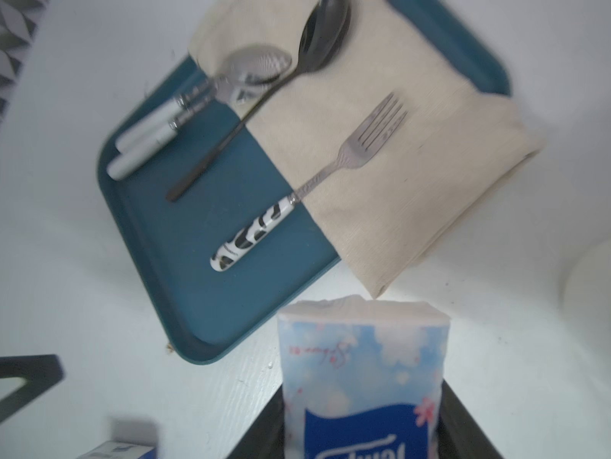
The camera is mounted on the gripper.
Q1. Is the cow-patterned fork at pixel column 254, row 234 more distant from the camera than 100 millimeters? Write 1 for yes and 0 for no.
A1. 1

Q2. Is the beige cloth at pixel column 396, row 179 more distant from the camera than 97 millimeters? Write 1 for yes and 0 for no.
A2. 1

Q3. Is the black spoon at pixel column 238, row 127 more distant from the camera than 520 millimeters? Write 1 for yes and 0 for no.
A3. 0

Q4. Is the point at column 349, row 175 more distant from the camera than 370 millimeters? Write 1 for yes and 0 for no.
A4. 0

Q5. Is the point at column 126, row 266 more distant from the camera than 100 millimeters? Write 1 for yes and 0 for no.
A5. 1

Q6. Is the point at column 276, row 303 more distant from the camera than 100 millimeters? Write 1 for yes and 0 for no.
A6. 1

